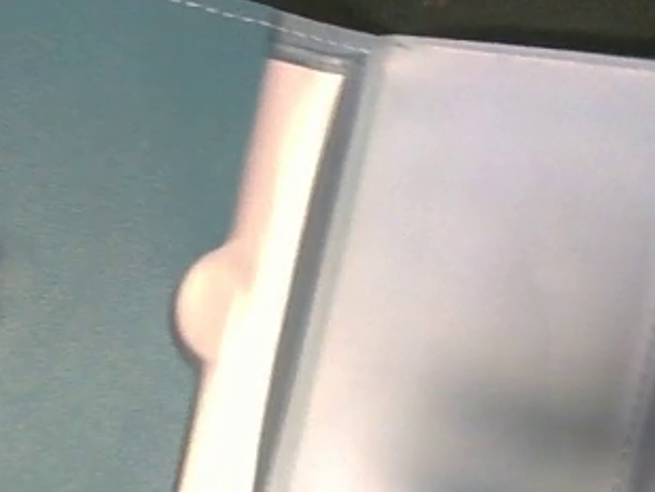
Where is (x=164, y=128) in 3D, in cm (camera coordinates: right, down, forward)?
(-2.4, -1.8, 13.0)

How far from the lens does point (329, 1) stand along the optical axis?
154 mm

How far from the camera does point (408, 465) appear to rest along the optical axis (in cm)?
11.7

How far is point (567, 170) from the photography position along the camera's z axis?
109 mm

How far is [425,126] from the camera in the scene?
0.125 metres

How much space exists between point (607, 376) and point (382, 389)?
35mm

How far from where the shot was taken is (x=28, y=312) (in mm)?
133

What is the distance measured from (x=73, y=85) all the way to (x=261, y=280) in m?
0.041

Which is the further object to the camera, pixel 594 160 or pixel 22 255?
pixel 22 255

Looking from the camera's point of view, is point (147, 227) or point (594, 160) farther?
point (147, 227)

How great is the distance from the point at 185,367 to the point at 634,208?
0.255 ft

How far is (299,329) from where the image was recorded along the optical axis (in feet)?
0.445

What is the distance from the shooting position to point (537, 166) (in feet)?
0.369

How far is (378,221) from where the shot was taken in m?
0.128

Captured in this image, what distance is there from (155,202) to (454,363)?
0.053 metres

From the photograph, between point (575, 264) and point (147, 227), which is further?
point (147, 227)

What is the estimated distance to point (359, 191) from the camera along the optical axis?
131mm

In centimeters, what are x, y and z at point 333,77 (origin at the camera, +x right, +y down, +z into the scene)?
(0.1, -2.8, 13.8)

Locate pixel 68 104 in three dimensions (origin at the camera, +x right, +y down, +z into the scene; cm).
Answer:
(-3.8, -2.1, 12.8)

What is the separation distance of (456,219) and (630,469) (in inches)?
1.65
